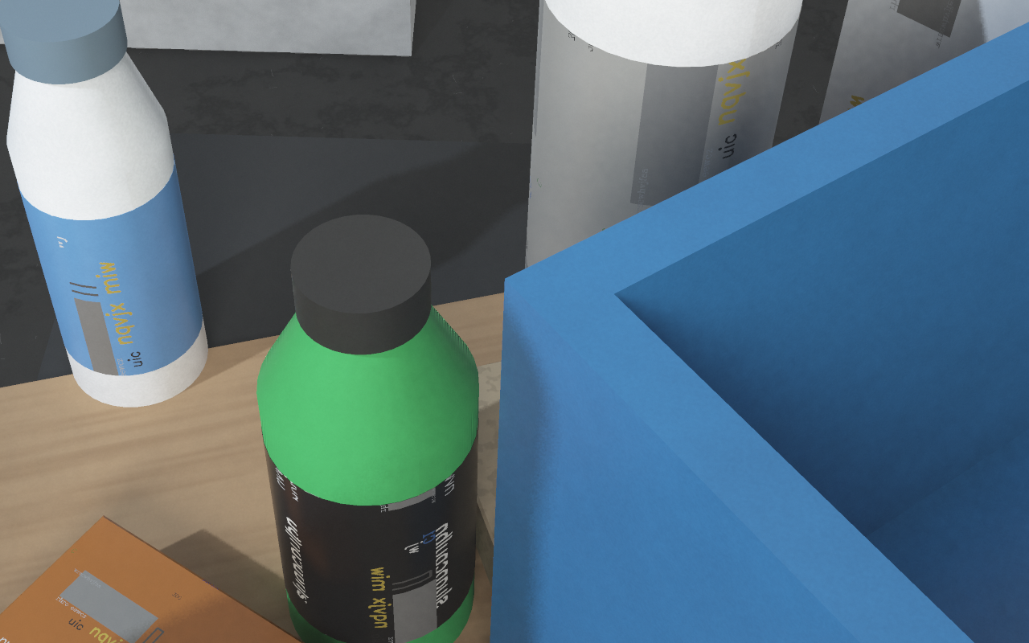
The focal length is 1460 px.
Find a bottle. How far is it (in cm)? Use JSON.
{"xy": [102, 202], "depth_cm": 39.0}
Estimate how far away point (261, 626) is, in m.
0.370
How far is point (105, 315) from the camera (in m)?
0.421
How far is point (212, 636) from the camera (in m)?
0.368
